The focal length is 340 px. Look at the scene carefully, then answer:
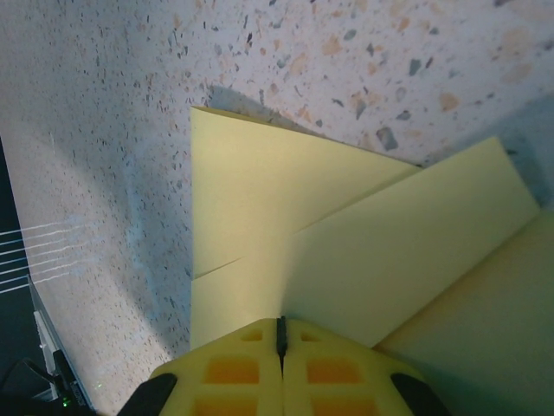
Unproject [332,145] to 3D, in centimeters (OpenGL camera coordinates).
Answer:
(1.1, 1.4, -7.1)

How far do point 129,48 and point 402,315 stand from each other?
135mm

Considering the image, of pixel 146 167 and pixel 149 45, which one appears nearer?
pixel 149 45

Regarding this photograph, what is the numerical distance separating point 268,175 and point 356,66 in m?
0.03

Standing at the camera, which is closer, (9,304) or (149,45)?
(149,45)

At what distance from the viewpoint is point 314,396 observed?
5.6cm

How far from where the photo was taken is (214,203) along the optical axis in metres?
0.11

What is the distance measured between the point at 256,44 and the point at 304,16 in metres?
0.02

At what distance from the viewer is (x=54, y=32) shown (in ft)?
0.65

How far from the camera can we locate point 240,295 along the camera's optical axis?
109 millimetres

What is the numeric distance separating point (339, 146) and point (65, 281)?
37.0 centimetres

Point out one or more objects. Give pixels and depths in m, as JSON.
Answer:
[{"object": "folded paper", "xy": [260, 199], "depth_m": 0.092}]

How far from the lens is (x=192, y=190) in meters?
0.12

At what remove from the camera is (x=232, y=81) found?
0.09 m

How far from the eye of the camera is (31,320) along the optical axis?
0.65 m

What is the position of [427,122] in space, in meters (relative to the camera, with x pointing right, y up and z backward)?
(0.025, 0.015, -0.057)

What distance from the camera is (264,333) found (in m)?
0.08
